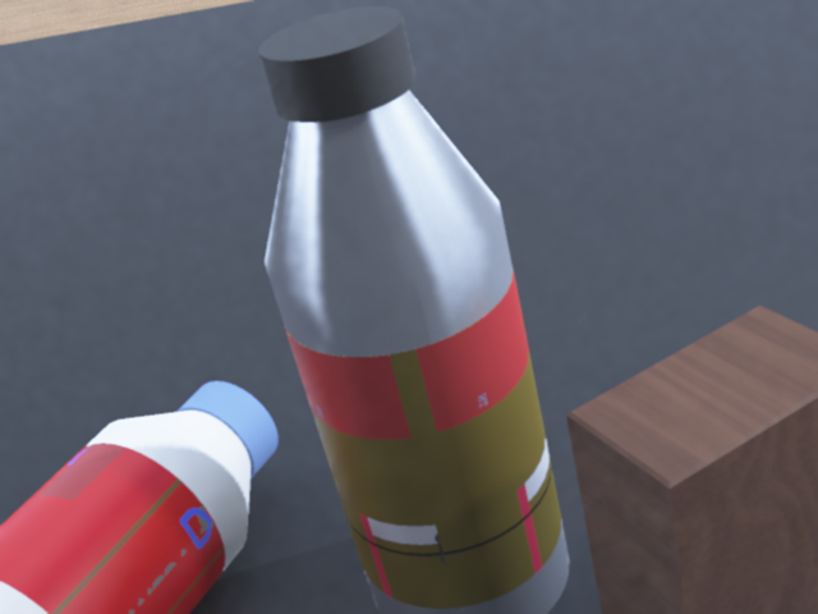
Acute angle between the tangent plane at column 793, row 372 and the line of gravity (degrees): 90 deg
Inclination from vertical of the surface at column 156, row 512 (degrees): 39 deg
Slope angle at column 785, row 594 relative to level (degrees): 90 deg
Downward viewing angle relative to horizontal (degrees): 30 deg
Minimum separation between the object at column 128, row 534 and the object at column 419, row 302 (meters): 0.03m
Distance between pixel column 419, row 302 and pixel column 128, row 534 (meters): 0.10m
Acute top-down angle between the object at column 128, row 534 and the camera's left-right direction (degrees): 62 deg
